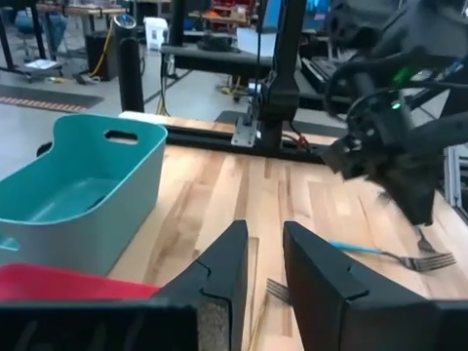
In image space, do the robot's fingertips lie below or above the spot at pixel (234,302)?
In the 2D image, the robot's fingertips are above the spot at pixel (234,302).

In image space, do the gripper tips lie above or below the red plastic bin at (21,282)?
In the 2D image, the gripper tips are above the red plastic bin at (21,282).

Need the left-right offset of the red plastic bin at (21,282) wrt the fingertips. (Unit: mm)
220 millimeters to the left to line up with the red plastic bin at (21,282).

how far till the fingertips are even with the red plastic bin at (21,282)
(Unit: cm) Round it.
Roughly 15 centimeters ahead of the tips.

